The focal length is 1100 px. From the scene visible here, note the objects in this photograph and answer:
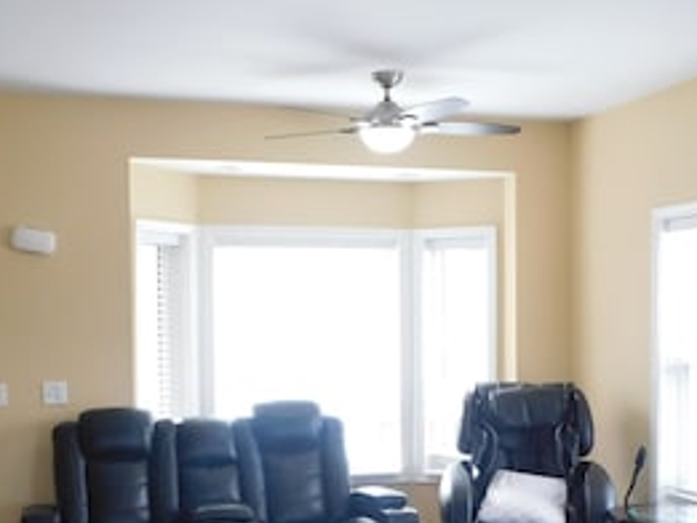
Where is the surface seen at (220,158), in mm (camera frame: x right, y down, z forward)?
(-680, -536, 5981)

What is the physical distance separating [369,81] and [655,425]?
2254 mm

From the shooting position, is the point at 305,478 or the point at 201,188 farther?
the point at 201,188

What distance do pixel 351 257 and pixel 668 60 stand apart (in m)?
2.53

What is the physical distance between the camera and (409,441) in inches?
267

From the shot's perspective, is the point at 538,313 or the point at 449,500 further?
the point at 538,313

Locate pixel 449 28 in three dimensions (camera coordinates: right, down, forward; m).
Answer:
(0.41, -0.92, 4.48)

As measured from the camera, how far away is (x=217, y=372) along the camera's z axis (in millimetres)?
6589

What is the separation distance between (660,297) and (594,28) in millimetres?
1675

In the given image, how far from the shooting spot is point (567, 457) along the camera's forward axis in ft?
17.5

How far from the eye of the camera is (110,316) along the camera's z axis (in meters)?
5.80

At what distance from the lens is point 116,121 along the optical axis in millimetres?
5848

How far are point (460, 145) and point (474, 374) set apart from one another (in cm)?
143

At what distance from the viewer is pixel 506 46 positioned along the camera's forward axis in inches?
187

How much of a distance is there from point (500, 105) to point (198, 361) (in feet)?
7.51

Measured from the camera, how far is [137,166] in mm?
6202

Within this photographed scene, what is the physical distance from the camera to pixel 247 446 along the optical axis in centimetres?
562

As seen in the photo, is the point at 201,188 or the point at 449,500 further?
the point at 201,188

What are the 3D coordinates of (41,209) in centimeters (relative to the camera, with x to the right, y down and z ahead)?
(-157, -25, 574)

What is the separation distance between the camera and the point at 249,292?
6.70 metres

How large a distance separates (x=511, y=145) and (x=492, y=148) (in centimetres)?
12
